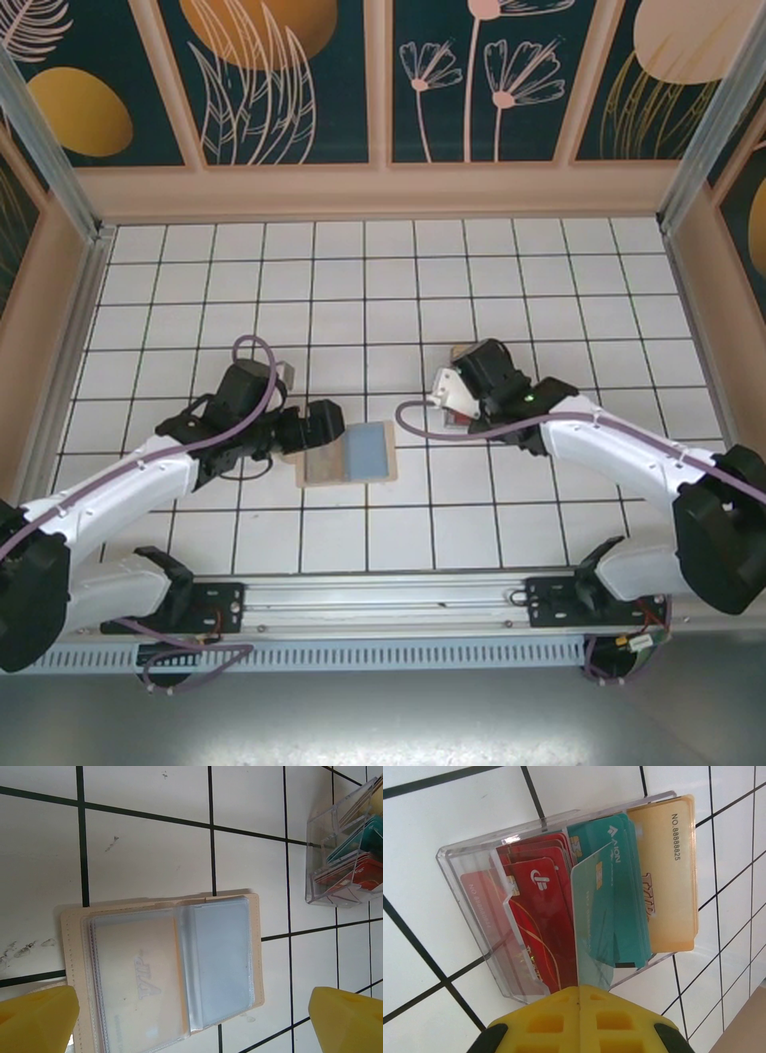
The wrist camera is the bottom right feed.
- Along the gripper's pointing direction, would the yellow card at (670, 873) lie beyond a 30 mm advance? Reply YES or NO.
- YES.
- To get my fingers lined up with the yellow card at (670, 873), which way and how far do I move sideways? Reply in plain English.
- The TCP must translate sideways to align with the yellow card at (670, 873), by 53 mm to the right.
